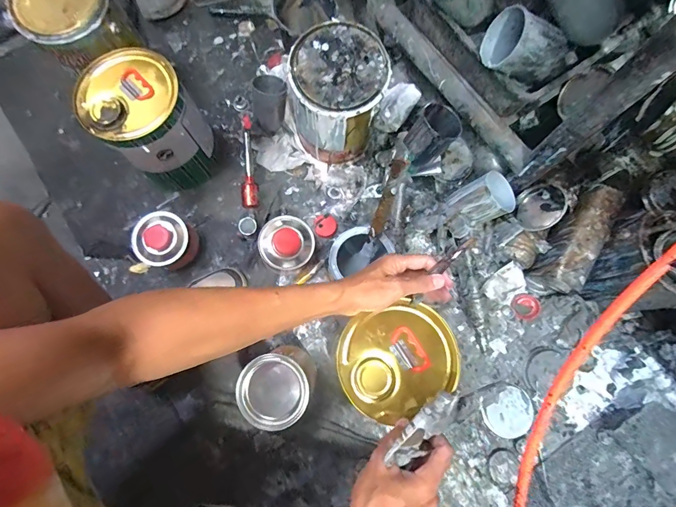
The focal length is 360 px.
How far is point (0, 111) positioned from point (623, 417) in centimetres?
148.4

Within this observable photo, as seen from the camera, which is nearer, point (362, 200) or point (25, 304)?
point (25, 304)

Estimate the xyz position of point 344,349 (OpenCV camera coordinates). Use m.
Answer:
(0.008, 0.128, 0.486)

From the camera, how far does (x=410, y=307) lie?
504 mm

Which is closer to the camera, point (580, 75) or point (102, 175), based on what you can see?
point (580, 75)

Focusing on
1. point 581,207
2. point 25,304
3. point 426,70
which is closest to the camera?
point 25,304

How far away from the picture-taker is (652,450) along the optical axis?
61.9cm

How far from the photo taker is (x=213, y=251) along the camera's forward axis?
2.407 feet

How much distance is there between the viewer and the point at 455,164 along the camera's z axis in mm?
768

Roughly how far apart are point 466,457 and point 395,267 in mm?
430

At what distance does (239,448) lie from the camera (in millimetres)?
650

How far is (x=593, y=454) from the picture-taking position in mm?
655

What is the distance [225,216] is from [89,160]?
0.341 meters

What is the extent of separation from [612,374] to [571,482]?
0.209 m

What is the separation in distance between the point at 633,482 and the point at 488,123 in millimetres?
689

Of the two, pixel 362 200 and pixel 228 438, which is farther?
pixel 362 200

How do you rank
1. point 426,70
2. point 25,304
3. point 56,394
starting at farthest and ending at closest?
point 426,70, point 25,304, point 56,394

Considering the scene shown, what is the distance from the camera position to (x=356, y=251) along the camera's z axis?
61.1 centimetres

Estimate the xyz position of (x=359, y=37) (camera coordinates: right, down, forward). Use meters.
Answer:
(0.036, -0.350, 0.590)

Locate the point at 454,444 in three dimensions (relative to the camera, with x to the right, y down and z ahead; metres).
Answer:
(0.212, 0.349, 0.664)

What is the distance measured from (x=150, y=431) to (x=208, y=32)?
34.42 inches

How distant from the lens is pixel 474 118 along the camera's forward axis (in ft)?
2.183

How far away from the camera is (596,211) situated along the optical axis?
60.6 centimetres
